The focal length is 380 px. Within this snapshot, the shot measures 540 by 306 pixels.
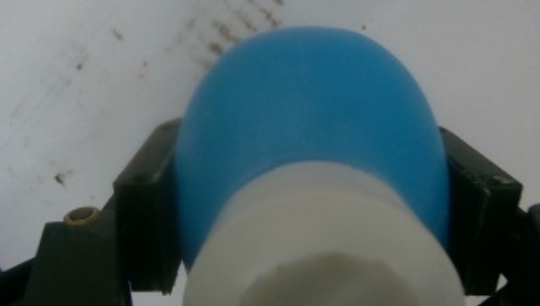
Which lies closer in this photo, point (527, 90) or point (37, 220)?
point (527, 90)

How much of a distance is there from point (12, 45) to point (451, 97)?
266 millimetres

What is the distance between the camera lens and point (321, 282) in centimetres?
5.5

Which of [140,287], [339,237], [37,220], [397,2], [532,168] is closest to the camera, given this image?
[339,237]

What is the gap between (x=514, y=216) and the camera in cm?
7.8

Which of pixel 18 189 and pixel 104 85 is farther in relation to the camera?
pixel 18 189

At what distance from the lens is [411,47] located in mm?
212

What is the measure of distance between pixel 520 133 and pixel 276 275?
0.742ft

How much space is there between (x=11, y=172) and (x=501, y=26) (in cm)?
31.4

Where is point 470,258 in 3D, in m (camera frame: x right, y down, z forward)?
(0.042, 0.022, 0.081)

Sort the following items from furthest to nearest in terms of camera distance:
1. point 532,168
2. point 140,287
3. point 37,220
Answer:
point 37,220 → point 532,168 → point 140,287

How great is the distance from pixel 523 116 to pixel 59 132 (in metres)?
0.284

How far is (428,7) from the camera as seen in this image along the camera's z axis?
206mm

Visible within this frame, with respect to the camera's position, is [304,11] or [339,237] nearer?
[339,237]

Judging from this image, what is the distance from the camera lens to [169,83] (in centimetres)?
22.4

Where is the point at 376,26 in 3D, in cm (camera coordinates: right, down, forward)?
(6.1, -7.2, 21.0)

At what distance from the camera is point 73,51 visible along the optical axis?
221 millimetres

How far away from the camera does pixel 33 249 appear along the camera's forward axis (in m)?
0.259

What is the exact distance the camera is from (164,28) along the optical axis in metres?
0.215

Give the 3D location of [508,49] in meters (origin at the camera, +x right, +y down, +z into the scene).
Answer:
(0.135, -0.059, 0.210)

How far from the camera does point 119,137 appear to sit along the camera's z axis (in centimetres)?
23.4

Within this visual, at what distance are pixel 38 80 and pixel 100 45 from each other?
4.7 cm

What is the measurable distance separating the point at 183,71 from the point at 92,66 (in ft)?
0.186
